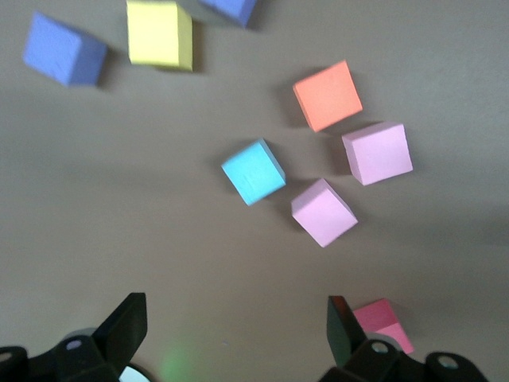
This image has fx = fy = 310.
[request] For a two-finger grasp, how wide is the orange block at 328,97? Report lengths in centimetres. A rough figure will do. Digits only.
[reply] 6
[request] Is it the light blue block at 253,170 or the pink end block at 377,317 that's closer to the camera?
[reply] light blue block
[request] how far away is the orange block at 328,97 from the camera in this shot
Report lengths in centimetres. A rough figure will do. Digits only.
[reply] 36
